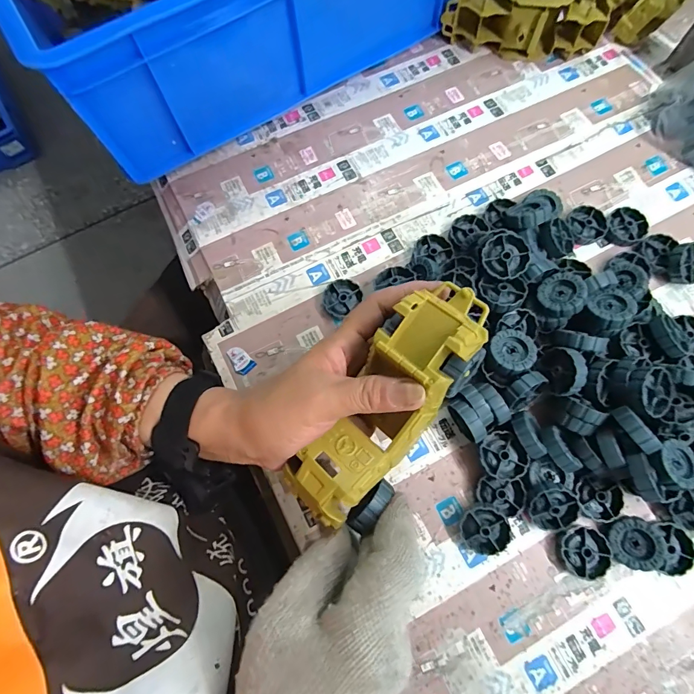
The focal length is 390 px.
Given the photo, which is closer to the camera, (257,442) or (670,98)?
(257,442)

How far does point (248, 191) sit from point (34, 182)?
1.46m

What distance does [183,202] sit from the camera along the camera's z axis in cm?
42.5

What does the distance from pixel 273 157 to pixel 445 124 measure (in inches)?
7.98

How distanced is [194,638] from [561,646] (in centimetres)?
27.7

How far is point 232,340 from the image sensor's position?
37.4cm

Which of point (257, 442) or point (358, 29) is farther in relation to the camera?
point (358, 29)

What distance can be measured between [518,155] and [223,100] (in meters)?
0.34

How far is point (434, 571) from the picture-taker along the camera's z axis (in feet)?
1.05

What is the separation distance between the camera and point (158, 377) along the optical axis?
0.27m

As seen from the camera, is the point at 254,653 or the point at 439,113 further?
the point at 439,113

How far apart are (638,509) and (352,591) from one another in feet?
0.90

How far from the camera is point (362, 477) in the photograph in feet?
0.79

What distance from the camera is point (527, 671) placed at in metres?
0.30

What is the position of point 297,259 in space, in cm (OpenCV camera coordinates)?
(-5.1, -9.0, 39.7)

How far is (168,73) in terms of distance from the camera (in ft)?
1.24

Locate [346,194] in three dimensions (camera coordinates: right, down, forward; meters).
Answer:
(-0.001, -0.166, 0.420)

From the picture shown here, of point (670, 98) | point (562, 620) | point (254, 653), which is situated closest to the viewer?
point (254, 653)

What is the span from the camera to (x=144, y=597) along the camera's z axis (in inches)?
9.71

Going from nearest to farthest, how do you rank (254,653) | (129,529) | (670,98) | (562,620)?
(254,653), (129,529), (562,620), (670,98)

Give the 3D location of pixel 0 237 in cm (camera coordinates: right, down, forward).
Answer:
(-116.5, -36.9, 129.9)

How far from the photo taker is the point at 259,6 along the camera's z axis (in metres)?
0.35
